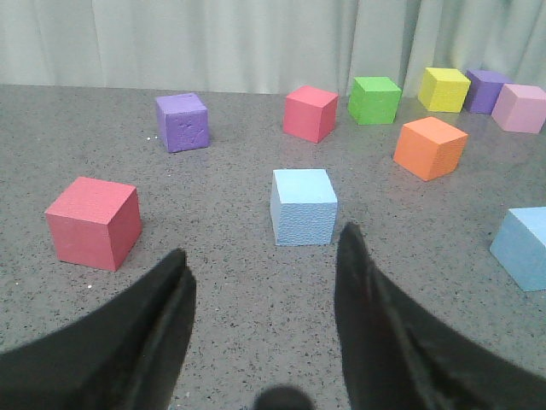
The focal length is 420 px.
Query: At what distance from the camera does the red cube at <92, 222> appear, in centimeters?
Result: Its depth is about 36.7 cm.
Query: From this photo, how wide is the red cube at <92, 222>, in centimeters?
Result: Best guess: 9.1 cm.
